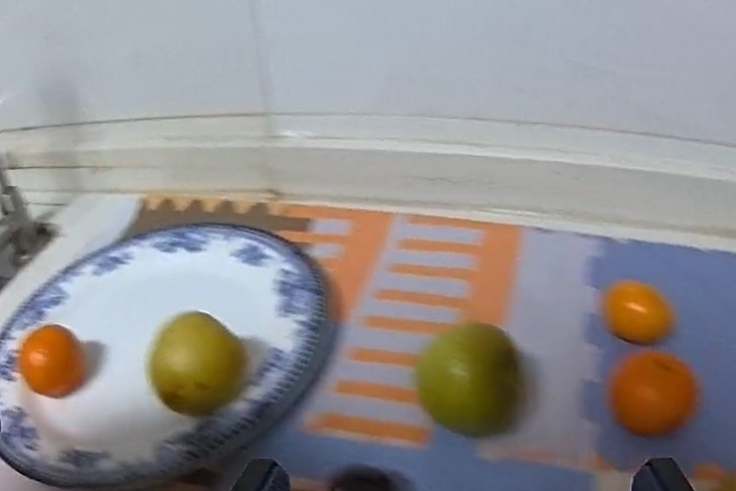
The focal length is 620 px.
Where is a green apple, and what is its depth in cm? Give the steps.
Location: (467, 377)
Edges: (460, 323), (479, 438)
Apparent size = √((479 − 460)² + (438 − 323)²) = 117 px
True size ≈ 5.0 cm
Distance from the camera = focal length × true size ÷ apparent size = 620 × 5.0 ÷ 117 = 26.5 cm
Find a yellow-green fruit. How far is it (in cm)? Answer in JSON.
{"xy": [195, 362], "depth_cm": 26.0}
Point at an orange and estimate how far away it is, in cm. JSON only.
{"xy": [52, 359], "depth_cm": 27.6}
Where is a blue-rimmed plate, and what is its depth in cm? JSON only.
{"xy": [291, 292], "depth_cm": 34.5}
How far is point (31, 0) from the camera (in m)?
0.387
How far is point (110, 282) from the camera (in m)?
0.363
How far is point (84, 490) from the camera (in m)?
0.230
